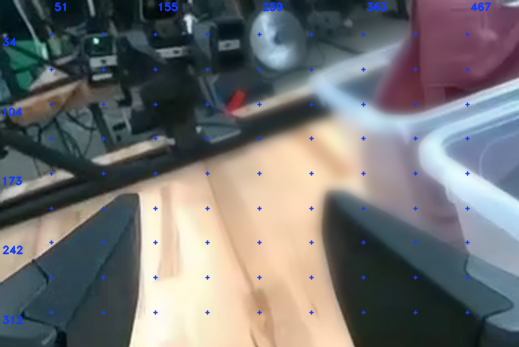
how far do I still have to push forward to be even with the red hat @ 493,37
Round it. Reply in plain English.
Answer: Roughly 36 cm ahead of the tips.
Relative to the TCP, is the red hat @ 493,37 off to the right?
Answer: Yes
